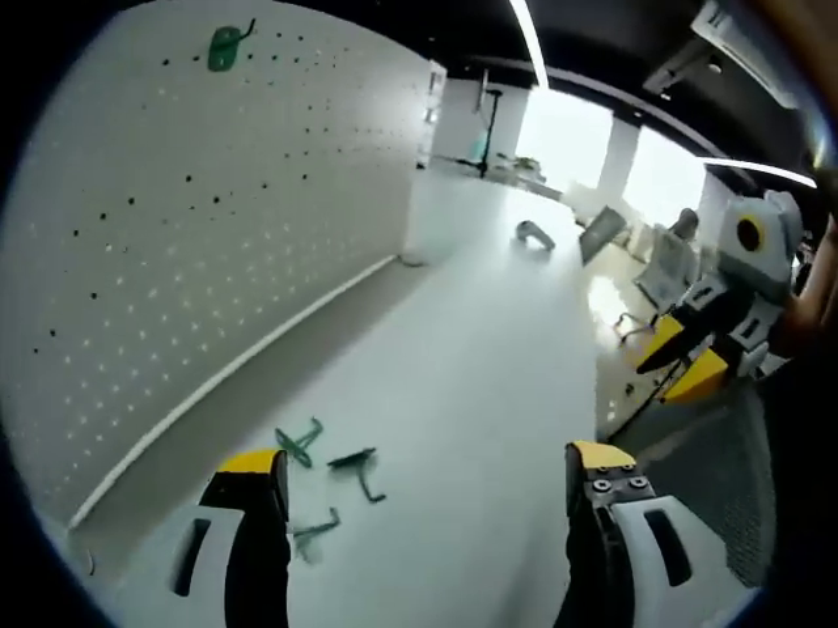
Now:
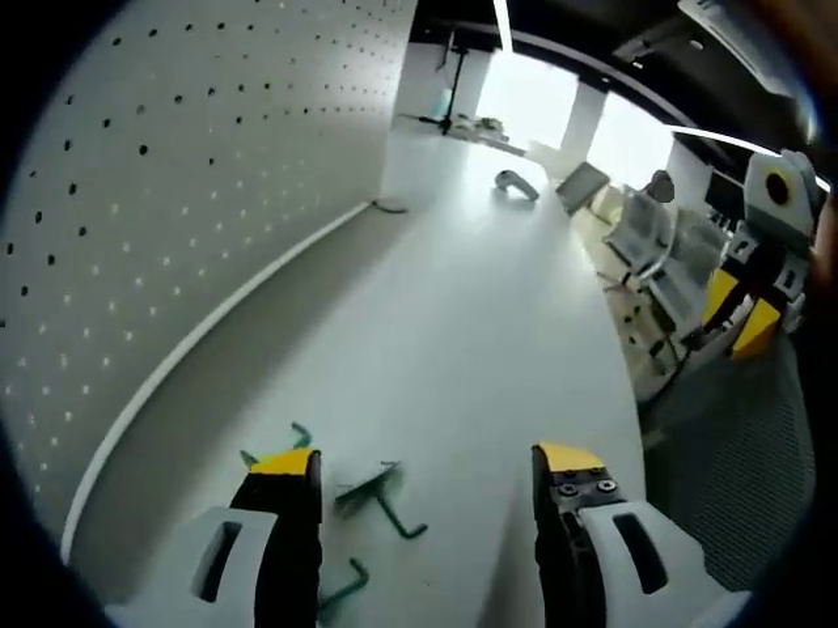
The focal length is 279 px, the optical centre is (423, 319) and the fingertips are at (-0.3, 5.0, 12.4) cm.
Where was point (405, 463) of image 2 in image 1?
[379, 451]
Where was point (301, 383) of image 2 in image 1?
[321, 394]
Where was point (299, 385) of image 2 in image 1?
[317, 396]
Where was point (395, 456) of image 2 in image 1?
[376, 446]
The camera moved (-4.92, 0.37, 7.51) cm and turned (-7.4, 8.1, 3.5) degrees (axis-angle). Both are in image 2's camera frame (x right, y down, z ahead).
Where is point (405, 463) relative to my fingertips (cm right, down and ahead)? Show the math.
Same point in image 1: (379, 451)
Lens distortion: small
Without the rotation = (379, 451) rotated by (7.4, -8.1, -3.5) degrees = (348, 416)
Shift in x = 348 − 405 = -57 px
Pixels from centre = 348 − 423 = -75 px
Depth = (focal length × move right − pixels from centre × move ahead) ÷ shift = (279 × (-4.92) − (-75) × 7.51) ÷ (-57) = (-1372.68 − (-563.25)) ÷ (-57) = -809.43 ÷ (-57) = 14.2 cm
Right of the camera ≈ -1.0 cm
Down from the camera ≈ 8.1 cm
From the fingertips = (right, down, depth) − fingertips = (-1.0, 8.1, 14.2) − (-0.3, 5.0, 12.4) = (-0.7, 3.1, 1.8) cm
Between the fingers? no
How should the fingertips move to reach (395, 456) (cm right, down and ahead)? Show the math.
Same point in image 1: (376, 446)
Lens distortion: small
Without the rotation = (376, 446) rotated by (7.4, -8.1, -3.5) degrees = (344, 412)
Shift in x = 344 − 395 = -51 px
Pixels from centre = 344 − 423 = -79 px
Depth = (focal length × move right − pixels from centre × move ahead) ÷ shift = (279 × (-4.92) − (-79) × 7.51) ÷ (-51) = (-1372.68 − (-593.29)) ÷ (-51) = -779.39 ÷ (-51) = 15.3 cm
Right of the camera ≈ -1.7 cm
Down from the camera ≈ 8.2 cm
From the fingertips = (right, down, depth) − fingertips = (-1.7, 8.2, 15.3) − (-0.3, 5.0, 12.4) = (-1.4, 3.2, 2.9) cm
Between the fingers? no
